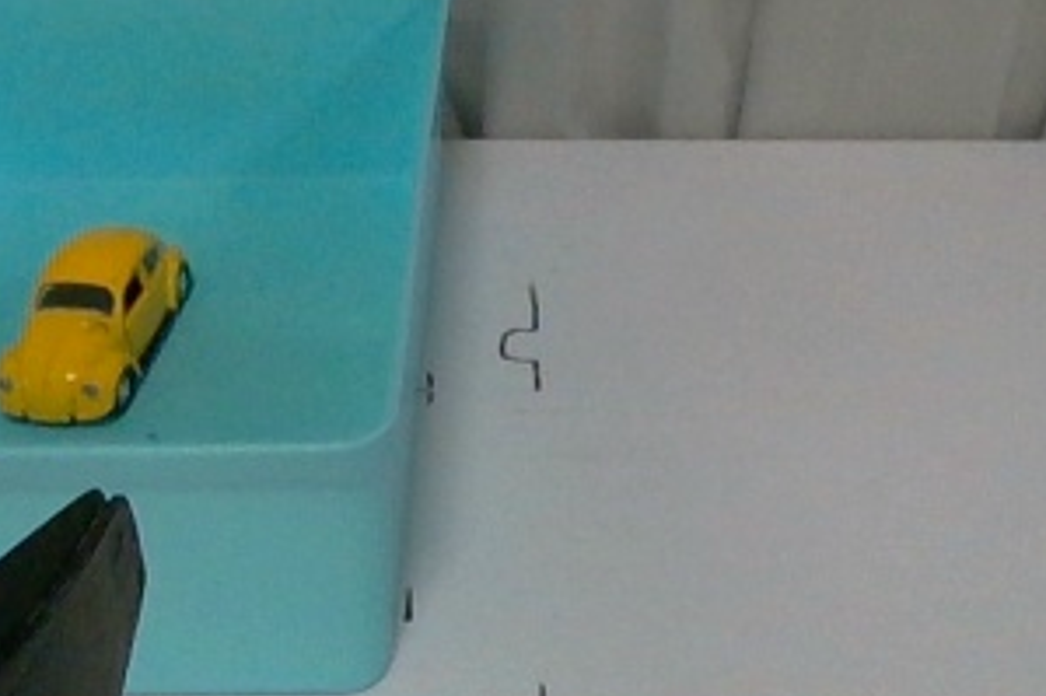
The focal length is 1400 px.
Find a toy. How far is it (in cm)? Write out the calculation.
Position in the image: (113, 292)
Edge pixels: (39, 423), (143, 233)
Apparent size = √((143 − 39)² + (423 − 233)²) = 217 px
True size ≈ 7.6 cm
Distance from the camera = focal length × true size / apparent size = 1400 × 7.6 / 217 = 49.0 cm
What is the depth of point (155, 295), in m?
0.510
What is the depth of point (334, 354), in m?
0.527
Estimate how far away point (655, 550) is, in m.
0.451
